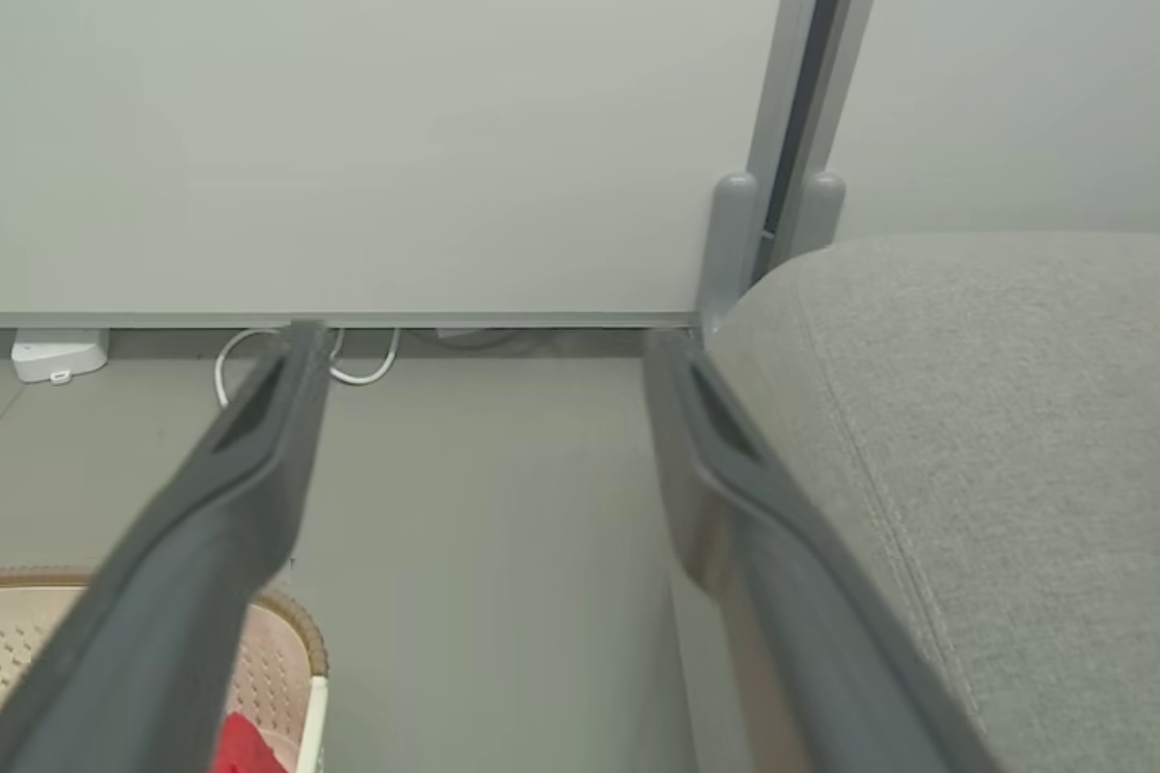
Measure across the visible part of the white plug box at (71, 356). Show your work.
Physical span ~ 9.5 cm
Opposite edges: (12, 357), (106, 356)
Span in the image = sqrt((106 - 12)**2 + (357 - 356)**2) = 94 px
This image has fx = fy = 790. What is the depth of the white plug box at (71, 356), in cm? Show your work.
Depth = focal length * physical span / span in the image = 790 * 9.5 / 94 = 79.8 cm
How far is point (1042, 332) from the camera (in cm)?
35.3
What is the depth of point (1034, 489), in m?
0.285
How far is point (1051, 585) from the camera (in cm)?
25.6
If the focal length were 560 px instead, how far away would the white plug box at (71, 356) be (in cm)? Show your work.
Depth = focal length * physical span / span in the image = 560 * 9.5 / 94 = 56.6 cm
